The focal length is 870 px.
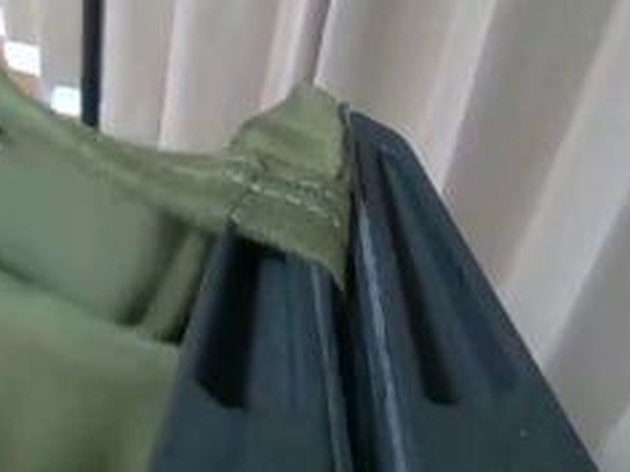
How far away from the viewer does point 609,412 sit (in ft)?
3.382

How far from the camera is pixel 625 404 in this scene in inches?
39.71

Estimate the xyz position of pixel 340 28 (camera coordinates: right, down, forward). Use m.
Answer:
(0.025, -0.221, 0.917)

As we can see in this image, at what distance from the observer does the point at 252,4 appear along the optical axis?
0.995 metres

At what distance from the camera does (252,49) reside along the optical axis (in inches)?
41.17

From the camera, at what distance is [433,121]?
3.217ft

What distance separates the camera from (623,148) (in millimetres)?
858

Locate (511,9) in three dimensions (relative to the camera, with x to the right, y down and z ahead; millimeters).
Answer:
(180, -212, 812)

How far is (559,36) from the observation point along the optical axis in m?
0.795

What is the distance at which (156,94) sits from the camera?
1294 millimetres

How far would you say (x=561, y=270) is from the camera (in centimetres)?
98.9

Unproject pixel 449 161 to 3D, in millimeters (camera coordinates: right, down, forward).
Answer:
(144, -83, 961)
